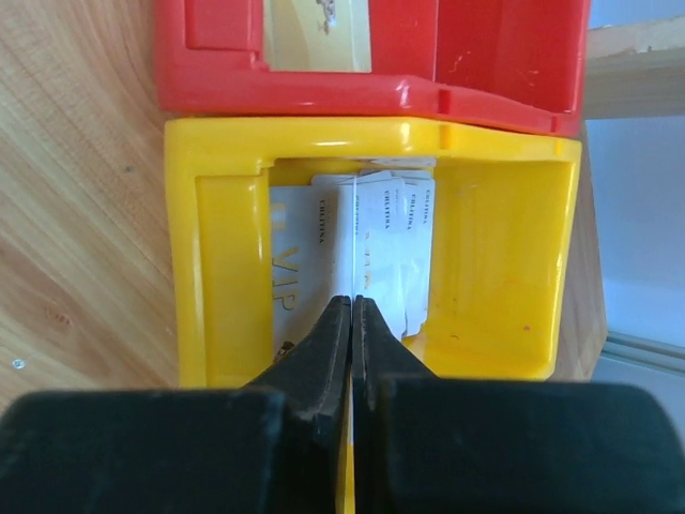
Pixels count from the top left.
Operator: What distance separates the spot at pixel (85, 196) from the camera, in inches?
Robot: Somewhere near 5.4 inches.
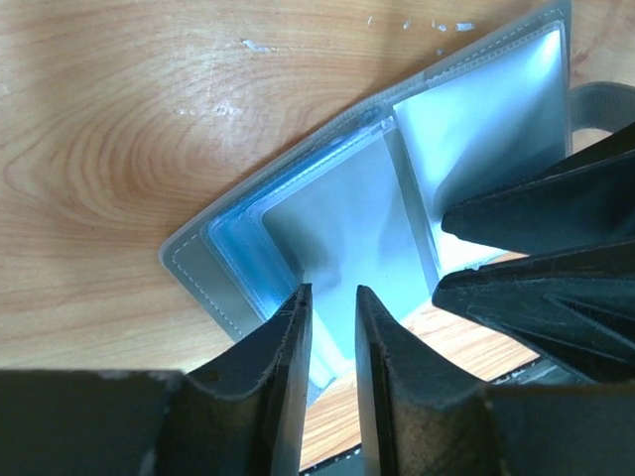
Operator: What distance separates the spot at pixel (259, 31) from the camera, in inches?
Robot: Somewhere near 4.6 inches.
